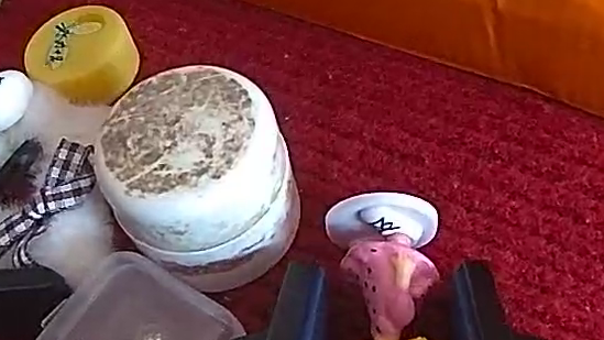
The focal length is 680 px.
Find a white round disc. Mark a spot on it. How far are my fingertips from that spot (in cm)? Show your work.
Where the fingertips would meet: pixel (388, 297), depth: about 12.9 cm
White round disc: pixel (373, 215), depth: about 12.3 cm
Forward = object depth - fingertip depth = 12.3 - 12.9 = -0.6 cm
Right of the fingertips: about -0.3 cm
Down from the fingertips: about -1.7 cm
Total distance = sqrt(forward^2 + right^2 + down^2) = sqrt((-0.6)^2 + (-0.3)^2 + (-1.7)^2) = 1.8 cm
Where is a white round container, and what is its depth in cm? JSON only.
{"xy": [196, 179], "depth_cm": 10.9}
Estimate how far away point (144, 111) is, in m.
0.119
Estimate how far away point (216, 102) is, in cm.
11.9
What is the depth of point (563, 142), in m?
0.145
